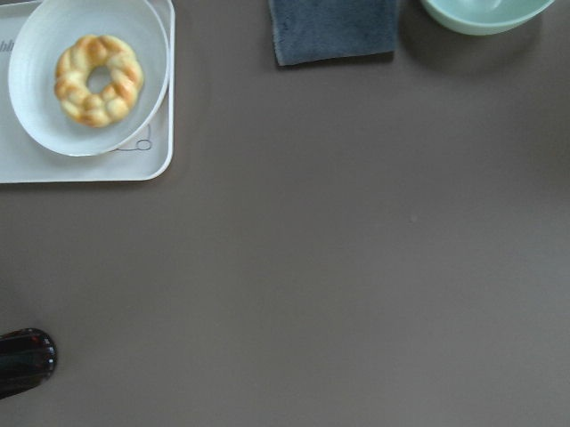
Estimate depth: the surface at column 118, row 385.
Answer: 45.2 centimeters
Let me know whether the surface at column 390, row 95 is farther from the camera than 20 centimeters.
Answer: yes
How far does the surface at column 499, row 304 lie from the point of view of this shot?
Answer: 39.0 centimeters
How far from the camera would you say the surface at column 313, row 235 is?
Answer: 42.7 centimeters
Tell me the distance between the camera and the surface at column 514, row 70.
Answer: 40.3 centimeters
